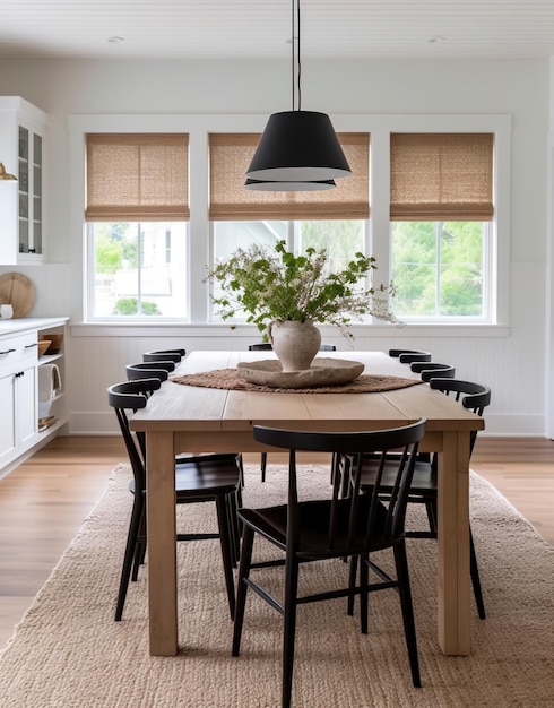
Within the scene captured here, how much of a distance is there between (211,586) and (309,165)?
1808mm

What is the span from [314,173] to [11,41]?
3.19 metres

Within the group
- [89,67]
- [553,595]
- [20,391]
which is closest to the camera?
[553,595]

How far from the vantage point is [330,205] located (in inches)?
278

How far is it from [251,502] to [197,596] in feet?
4.99

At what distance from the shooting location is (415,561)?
13.2ft

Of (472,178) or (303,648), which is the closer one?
(303,648)

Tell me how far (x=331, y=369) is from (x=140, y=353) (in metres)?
3.65

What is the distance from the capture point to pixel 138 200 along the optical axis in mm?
7066

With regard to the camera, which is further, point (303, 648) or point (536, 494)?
point (536, 494)

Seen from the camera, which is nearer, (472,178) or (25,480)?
(25,480)

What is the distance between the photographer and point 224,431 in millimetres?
2996

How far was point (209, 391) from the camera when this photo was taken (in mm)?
3652

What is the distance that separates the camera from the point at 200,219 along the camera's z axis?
7074 mm

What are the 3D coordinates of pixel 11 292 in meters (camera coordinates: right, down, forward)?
(-2.06, -0.48, 7.06)

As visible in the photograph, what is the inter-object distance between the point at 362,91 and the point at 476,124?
92 cm

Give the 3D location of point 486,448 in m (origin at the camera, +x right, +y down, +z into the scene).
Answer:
(1.56, 0.70, 6.73)

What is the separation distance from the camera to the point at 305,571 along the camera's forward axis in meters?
3.88

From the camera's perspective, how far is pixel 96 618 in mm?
3363

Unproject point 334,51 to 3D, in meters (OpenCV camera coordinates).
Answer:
(0.42, -2.25, 6.75)

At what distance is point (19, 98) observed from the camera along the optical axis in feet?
20.9

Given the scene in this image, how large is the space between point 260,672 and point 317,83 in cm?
517

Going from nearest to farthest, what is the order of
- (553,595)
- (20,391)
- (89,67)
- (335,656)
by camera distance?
(335,656) → (553,595) → (20,391) → (89,67)
